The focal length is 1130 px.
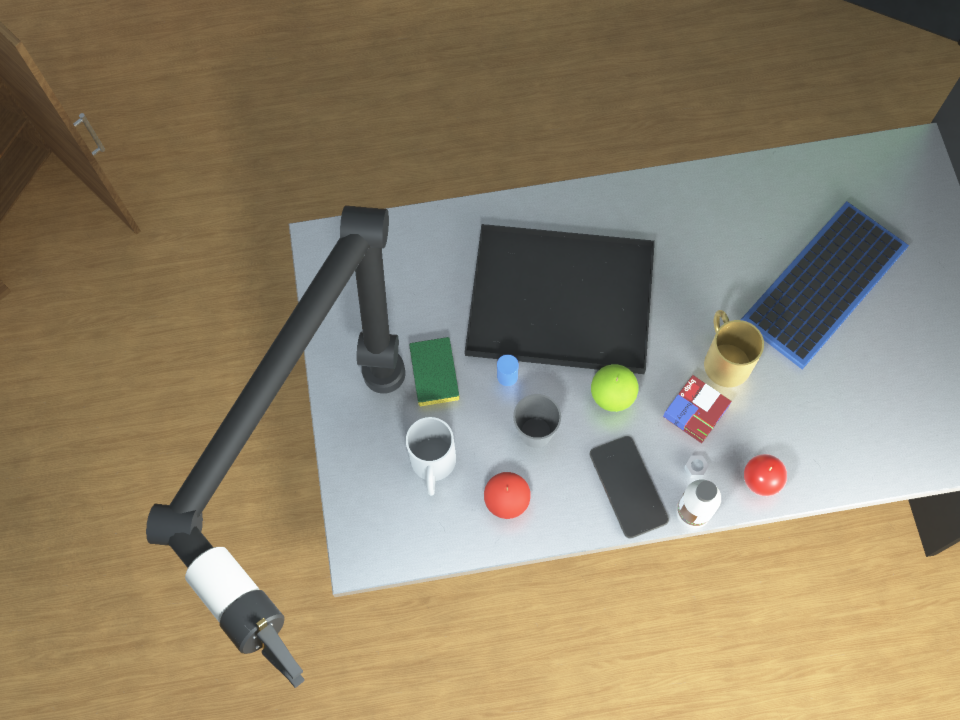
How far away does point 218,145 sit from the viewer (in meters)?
2.802

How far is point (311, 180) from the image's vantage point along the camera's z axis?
108.69 inches

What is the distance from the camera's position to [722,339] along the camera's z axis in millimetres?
1864

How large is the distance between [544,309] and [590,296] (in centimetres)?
8.2

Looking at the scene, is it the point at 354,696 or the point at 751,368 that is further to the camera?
the point at 354,696

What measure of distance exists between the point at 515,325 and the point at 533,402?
0.169 m

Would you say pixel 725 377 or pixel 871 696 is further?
pixel 871 696

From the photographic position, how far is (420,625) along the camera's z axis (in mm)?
2367

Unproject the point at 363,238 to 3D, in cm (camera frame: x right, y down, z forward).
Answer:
(-15.8, -16.4, 153.4)

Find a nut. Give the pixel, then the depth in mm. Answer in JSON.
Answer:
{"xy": [696, 473], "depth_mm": 1796}

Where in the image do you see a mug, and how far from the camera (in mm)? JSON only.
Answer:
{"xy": [734, 348], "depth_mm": 1887}

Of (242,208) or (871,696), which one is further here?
(242,208)

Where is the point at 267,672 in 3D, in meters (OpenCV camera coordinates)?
(-0.438, 0.644, 2.338)

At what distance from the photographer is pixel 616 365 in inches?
71.74

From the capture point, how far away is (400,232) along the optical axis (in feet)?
6.502

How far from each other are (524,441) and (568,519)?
0.142 metres

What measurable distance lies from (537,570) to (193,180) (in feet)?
4.133

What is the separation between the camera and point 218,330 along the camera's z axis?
8.597ft

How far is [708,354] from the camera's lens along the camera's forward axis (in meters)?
1.841
